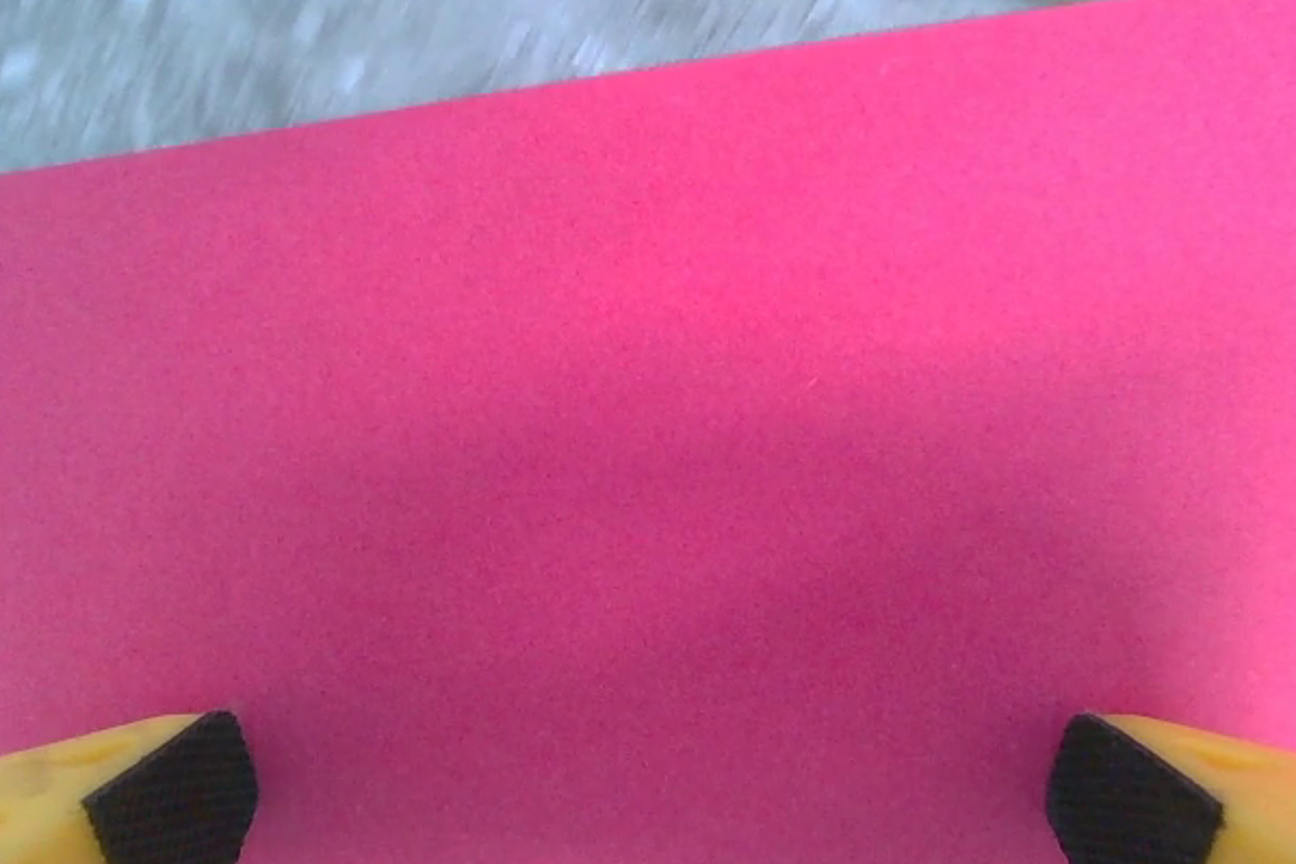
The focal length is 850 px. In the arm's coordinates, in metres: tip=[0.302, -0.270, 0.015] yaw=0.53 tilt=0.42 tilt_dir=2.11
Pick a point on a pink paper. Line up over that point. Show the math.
Pink paper: at (653, 481)
Where the gripper would land: (653, 748)
Gap right in the image ≈ 0.000 m
Gap up in the image ≈ 0.031 m
Image right, in the arm's axes = (cos(yaw), sin(yaw)) = (cos(0.53), sin(0.53)) = (0.863, 0.506)
Image up, in the arm's axes = (-sin(yaw), cos(yaw)) = (-0.506, 0.863)
Move = gap right × image right + gap up × image up = 0.000 × (0.863, 0.506) + 0.031 × (-0.506, 0.863) = (-0.016, 0.027) m
Target = tip + move = (0.302, -0.270) + (-0.016, 0.027) = (0.286, -0.243) m
Distance to move = √((-0.016)² + 0.027²) = 0.031 m
Lined up before moving (within 0.02 m)? 0.031 ≥ 0.02, so no
